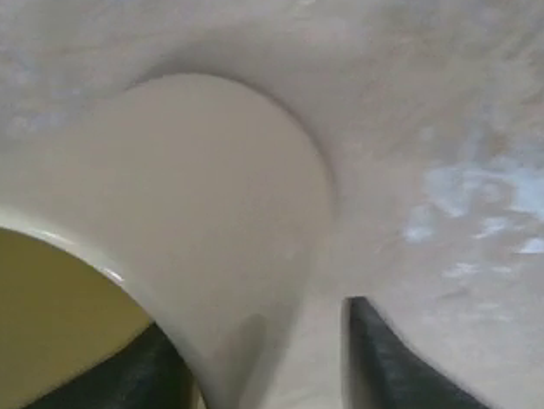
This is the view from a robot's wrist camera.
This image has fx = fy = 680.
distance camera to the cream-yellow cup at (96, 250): 10.2 cm
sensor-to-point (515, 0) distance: 16.5 cm
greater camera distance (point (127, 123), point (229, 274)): Point (127, 123)
